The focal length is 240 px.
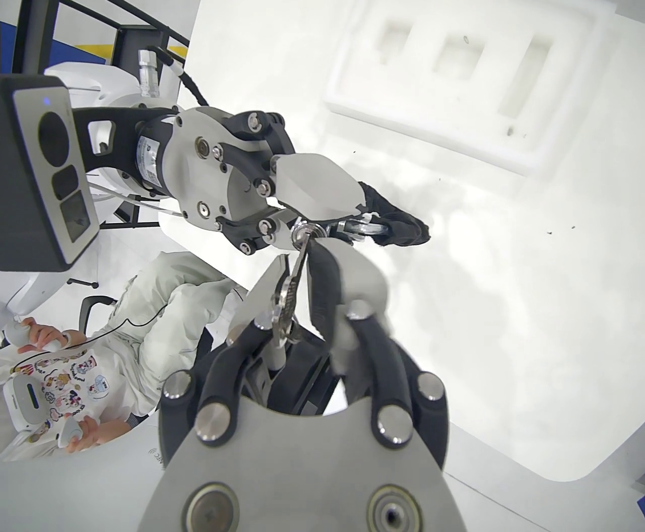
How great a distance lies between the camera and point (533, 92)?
0.254 metres

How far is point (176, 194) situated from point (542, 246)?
16.53 inches

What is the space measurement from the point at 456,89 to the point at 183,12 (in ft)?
5.691

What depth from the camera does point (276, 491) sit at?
47 mm

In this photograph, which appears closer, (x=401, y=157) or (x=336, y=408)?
(x=401, y=157)

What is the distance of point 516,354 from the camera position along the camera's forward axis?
328 mm

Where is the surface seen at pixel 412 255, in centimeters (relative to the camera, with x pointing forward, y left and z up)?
(37.2, -15.4, 0.2)

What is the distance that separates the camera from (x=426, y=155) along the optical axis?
341 millimetres

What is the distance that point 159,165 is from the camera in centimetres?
15.4

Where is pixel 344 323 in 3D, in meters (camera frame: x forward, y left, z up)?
(0.085, -0.011, -0.023)

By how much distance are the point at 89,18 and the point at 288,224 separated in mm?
2810

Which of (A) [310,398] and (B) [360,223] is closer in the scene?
(B) [360,223]

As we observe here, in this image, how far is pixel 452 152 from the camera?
326mm

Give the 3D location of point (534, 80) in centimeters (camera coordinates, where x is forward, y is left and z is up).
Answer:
(25.2, -26.1, 20.8)

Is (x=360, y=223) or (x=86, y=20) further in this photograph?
(x=86, y=20)

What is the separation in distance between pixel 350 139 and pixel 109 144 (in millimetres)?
326

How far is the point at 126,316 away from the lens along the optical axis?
33.22 inches

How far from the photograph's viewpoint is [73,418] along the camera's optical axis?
0.622 metres

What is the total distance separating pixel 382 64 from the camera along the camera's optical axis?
1.047 feet

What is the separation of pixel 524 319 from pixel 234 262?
1.736 feet

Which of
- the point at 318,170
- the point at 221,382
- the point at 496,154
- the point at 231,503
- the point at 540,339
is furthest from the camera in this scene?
the point at 540,339

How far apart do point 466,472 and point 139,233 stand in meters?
2.328

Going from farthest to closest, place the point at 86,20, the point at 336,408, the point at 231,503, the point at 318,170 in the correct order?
the point at 86,20
the point at 336,408
the point at 318,170
the point at 231,503
